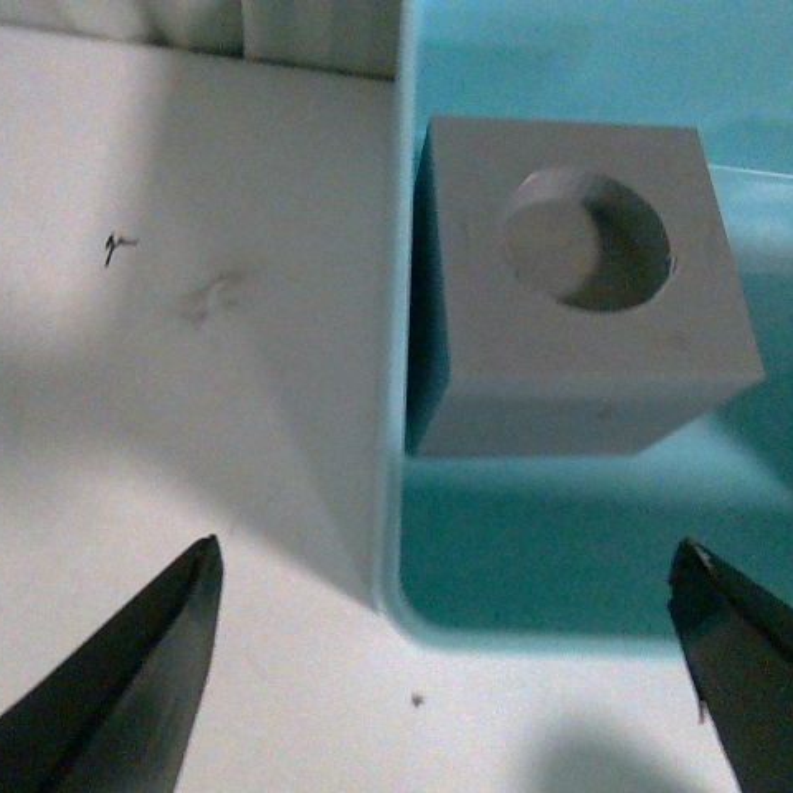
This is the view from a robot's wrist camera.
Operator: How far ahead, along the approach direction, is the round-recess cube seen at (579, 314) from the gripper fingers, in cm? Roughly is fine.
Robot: 10 centimeters in the pointing direction.
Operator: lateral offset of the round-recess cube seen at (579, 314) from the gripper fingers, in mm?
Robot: Maybe 50 millimeters to the right.
